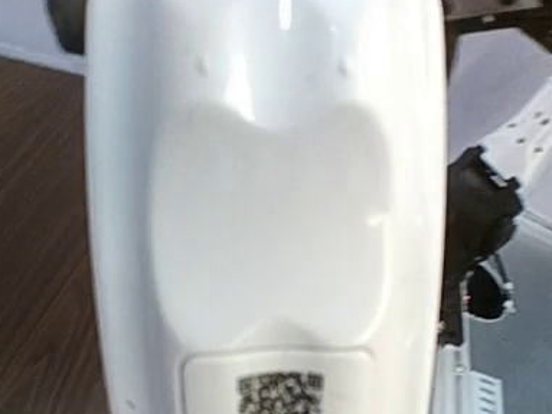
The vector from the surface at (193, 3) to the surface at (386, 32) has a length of 21 mm.
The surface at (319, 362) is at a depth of 52 mm.
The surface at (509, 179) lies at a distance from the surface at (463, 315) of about 161 mm.
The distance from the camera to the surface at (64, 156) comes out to 500 mm.
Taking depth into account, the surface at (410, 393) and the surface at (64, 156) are 515 mm apart.
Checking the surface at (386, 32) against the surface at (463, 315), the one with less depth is the surface at (386, 32).
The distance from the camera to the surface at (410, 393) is 57 mm.
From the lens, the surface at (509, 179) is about 412 mm away.
